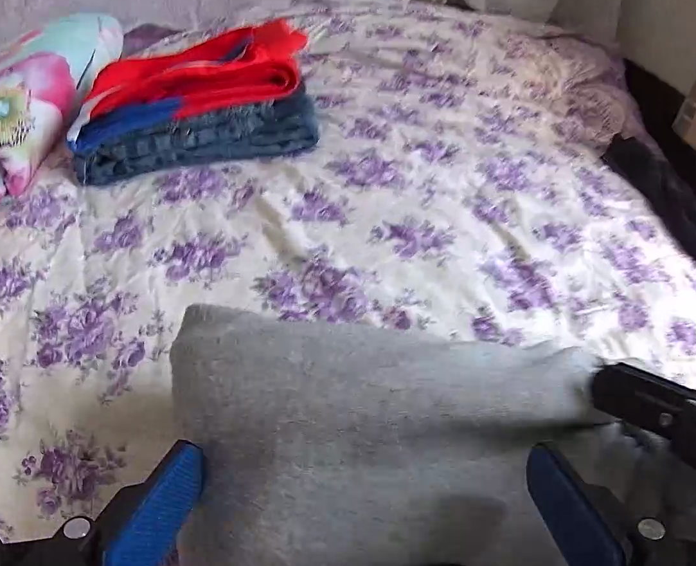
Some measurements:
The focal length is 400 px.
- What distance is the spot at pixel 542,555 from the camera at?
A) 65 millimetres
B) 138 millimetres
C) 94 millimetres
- C) 94 millimetres
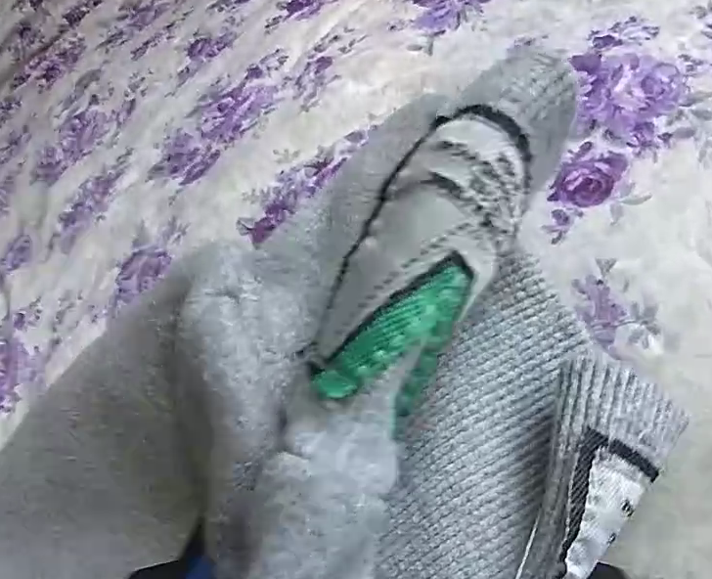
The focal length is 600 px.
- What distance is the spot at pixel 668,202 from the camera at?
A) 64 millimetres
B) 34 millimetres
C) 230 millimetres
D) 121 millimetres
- D) 121 millimetres
